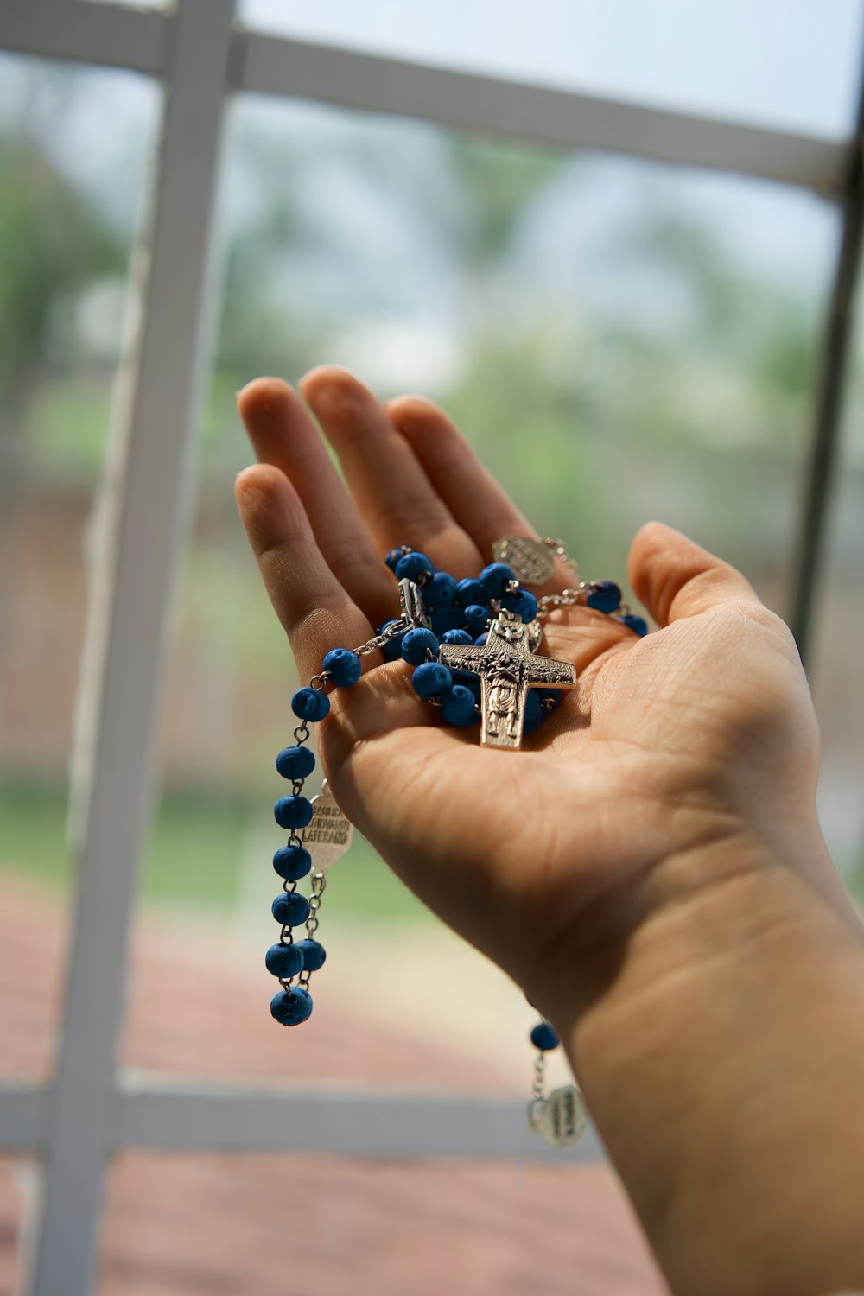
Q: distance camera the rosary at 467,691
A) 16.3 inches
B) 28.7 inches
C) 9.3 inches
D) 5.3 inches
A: A
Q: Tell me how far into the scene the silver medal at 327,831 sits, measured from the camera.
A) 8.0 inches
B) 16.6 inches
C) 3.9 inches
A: B
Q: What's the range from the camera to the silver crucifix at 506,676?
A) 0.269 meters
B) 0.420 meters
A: B
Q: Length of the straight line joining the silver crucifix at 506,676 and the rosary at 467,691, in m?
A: 0.013 meters
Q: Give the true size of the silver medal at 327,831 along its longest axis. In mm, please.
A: 24 millimeters
